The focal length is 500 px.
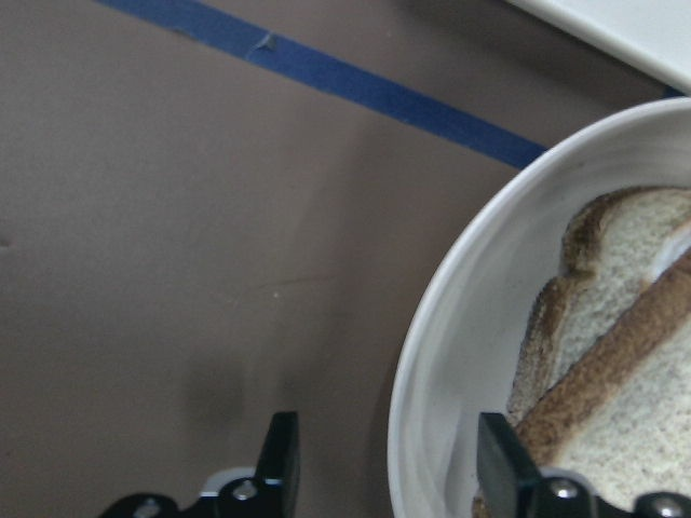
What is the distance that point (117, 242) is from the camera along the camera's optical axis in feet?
0.452

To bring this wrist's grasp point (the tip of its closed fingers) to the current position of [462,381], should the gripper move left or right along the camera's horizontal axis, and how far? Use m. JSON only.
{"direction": "right", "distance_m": 0.026}

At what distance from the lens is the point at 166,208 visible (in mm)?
139

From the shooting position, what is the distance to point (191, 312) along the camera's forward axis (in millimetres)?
147

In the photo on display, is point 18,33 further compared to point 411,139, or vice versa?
point 411,139

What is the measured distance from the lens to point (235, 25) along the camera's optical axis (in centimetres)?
13.4

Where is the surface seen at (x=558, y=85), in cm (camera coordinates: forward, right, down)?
(16.5, 6.9, -5.7)

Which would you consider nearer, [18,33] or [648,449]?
[18,33]

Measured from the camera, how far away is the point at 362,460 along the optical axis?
0.174 m

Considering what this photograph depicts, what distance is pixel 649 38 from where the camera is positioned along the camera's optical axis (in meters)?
0.167

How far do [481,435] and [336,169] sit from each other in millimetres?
90

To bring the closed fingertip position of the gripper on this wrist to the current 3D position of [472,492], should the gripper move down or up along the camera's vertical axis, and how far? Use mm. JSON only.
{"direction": "down", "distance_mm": 24}

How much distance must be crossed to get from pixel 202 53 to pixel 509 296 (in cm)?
11.9

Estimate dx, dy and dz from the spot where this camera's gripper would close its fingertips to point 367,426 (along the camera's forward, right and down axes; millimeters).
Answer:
(11, -6, 0)

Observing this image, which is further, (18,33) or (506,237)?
(506,237)

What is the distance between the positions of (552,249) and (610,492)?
0.273 ft

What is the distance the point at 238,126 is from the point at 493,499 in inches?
4.92

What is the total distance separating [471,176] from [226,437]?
0.115m

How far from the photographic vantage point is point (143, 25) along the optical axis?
0.129m

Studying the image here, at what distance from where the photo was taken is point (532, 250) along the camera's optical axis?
0.164 meters

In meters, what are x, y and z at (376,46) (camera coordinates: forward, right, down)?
(0.146, 0.008, -0.062)

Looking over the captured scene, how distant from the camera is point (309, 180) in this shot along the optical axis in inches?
5.86

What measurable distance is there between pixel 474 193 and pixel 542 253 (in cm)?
3.0

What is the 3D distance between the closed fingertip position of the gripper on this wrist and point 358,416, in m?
0.014

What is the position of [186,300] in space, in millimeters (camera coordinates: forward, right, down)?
(146, -48, 12)
